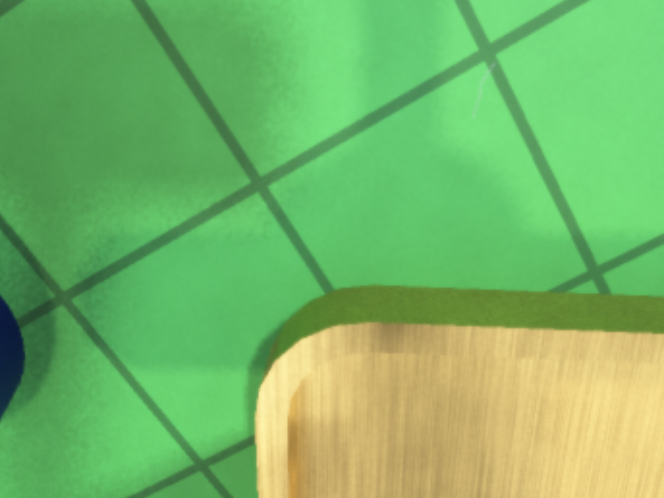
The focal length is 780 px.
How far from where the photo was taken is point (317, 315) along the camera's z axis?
0.157 m

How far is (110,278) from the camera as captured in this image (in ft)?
0.550

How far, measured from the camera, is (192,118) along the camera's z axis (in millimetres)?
154

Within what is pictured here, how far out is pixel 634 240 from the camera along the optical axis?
0.513 ft

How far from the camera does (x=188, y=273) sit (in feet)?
0.544

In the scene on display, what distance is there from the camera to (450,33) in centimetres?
14.5

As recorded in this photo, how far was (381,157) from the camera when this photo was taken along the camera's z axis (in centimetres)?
15.4

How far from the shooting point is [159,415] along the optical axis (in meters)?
0.179

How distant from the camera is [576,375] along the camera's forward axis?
0.541ft
